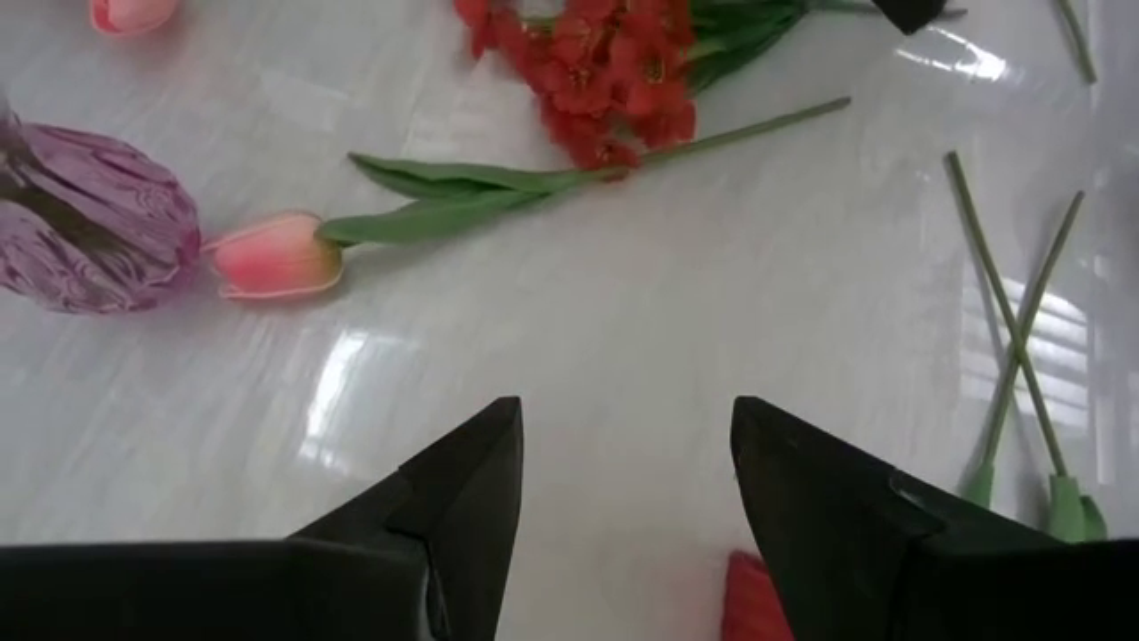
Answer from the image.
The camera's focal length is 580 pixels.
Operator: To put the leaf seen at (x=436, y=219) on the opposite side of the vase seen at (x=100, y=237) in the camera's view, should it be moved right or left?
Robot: left
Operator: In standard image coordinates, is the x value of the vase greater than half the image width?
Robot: no
